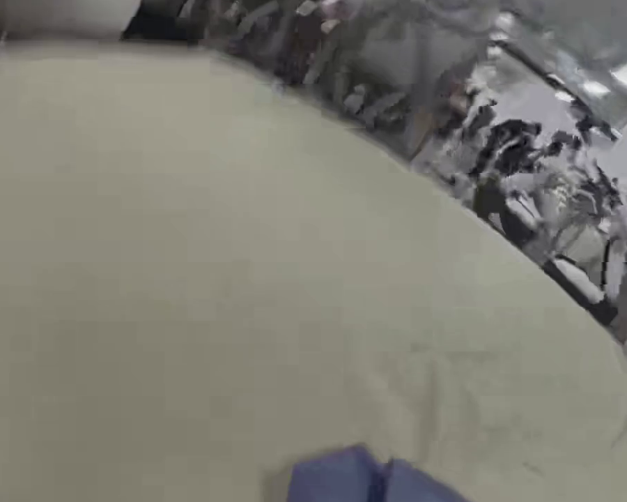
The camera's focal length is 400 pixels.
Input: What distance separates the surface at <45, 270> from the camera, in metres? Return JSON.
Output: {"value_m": 0.204}
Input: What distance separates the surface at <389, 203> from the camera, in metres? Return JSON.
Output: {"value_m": 0.616}
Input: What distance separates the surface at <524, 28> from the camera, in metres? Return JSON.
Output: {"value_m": 6.166}
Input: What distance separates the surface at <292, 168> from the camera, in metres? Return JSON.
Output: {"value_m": 0.529}
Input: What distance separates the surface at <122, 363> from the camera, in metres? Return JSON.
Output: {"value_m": 0.178}
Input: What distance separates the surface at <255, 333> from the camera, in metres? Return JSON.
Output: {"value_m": 0.240}
